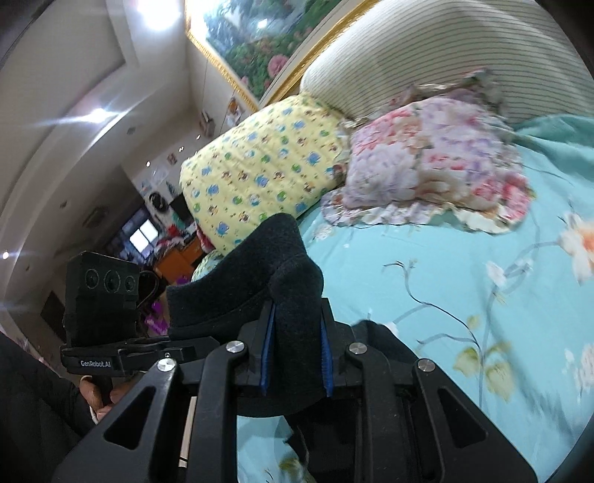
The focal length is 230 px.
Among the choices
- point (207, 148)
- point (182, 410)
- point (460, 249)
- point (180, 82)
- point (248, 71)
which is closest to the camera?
point (182, 410)

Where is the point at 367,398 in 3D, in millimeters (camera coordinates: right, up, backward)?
(22, -46, -55)

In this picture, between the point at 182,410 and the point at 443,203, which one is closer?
the point at 182,410

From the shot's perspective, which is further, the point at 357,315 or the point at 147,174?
the point at 147,174

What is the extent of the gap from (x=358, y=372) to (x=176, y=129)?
133.30 inches

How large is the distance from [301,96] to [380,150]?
0.380 meters

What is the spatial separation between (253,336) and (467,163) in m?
0.379

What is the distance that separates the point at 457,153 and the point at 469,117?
0.077 m

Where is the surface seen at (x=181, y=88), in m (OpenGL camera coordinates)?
(-1.251, 1.729, -1.863)

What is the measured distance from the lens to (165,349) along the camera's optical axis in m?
0.121

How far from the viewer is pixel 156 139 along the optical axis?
2468 mm

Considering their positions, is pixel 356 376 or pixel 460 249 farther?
pixel 460 249

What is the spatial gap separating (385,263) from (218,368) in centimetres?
32.9

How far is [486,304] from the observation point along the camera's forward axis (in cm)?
18.0

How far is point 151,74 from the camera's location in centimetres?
133.1

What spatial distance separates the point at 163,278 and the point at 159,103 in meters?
2.076

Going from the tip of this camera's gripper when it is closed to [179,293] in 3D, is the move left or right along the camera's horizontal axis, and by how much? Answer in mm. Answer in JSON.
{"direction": "left", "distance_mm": 79}

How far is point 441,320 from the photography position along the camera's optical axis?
0.707ft

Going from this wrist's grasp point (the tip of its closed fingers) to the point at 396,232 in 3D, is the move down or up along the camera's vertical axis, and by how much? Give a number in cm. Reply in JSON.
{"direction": "up", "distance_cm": 5.9}

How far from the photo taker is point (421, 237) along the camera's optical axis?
33.0 centimetres

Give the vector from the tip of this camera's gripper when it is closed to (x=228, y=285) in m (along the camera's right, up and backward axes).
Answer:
(-0.043, 0.011, -0.008)

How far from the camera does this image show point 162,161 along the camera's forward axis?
8.463 feet

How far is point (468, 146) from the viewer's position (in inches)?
10.30

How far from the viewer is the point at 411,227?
1.183 feet

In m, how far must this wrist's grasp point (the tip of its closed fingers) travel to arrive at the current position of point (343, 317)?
0.220

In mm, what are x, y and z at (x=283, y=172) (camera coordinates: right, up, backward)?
(-29, 195, -592)

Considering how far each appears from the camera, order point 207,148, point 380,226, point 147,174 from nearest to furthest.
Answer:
point 380,226, point 207,148, point 147,174
